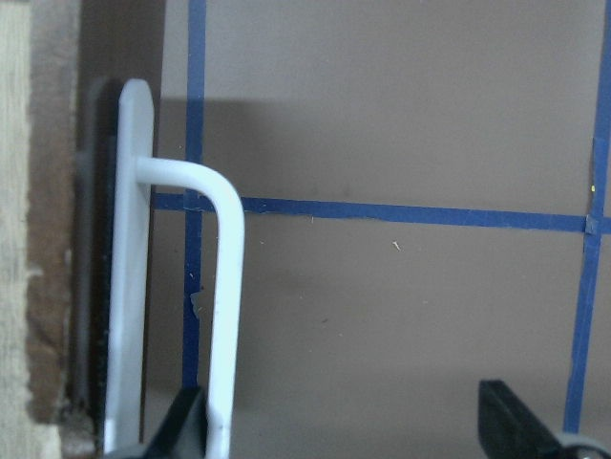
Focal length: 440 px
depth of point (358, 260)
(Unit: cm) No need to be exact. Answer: 27 centimeters
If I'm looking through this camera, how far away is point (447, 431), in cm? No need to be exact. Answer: 27 centimeters
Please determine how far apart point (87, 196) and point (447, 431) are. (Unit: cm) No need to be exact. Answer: 25 centimeters
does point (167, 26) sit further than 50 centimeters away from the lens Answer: no
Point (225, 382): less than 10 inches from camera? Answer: yes
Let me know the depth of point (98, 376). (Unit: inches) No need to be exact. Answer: 5 inches
